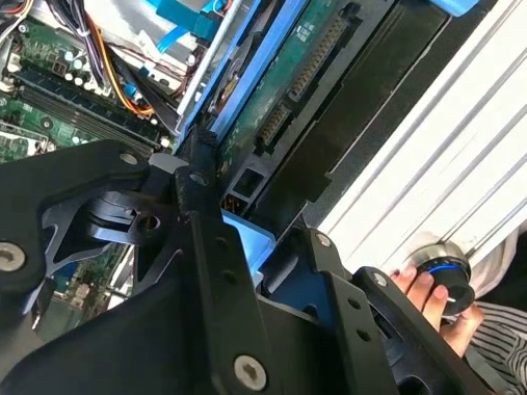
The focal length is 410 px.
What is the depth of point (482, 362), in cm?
66.4
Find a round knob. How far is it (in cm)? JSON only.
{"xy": [445, 271], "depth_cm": 44.0}
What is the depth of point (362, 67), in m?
0.11
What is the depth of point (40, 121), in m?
0.39
